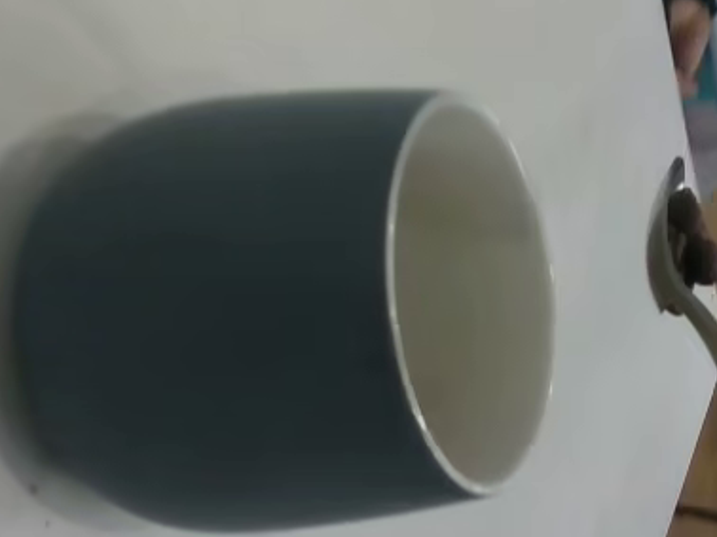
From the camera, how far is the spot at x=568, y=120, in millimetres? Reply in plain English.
In this image, the depth of the spot at x=568, y=120 is roughly 572 millimetres.
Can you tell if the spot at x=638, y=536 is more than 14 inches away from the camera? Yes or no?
yes
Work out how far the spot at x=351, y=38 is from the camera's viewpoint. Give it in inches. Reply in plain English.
The spot at x=351, y=38 sits 15.2 inches from the camera.
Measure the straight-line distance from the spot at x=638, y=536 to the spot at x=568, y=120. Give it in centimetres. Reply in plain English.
The vector from the spot at x=638, y=536 to the spot at x=568, y=120 has a length of 22.3 centimetres.
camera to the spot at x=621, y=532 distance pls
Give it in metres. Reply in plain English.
Along the camera's viewing axis, the spot at x=621, y=532 is 0.583 metres out.
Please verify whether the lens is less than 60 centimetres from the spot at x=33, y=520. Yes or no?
yes
